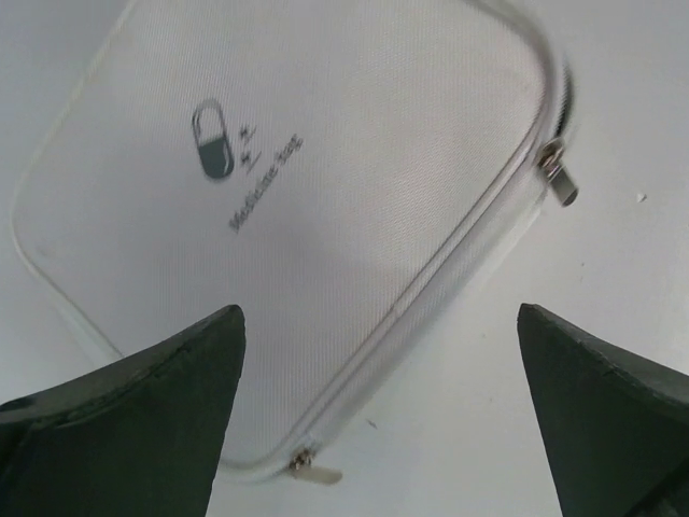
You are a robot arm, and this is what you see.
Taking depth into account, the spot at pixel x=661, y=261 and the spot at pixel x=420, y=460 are 179mm apart.
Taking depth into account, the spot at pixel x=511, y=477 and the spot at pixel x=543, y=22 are 270mm apart.
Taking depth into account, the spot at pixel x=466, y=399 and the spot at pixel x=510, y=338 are 44mm apart.
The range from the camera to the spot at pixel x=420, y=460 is 275mm.
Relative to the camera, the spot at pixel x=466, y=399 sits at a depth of 268mm.
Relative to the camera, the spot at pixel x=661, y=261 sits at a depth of 236mm.
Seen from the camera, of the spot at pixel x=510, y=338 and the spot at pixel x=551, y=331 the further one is the spot at pixel x=510, y=338.
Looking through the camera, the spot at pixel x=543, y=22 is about 270mm away.
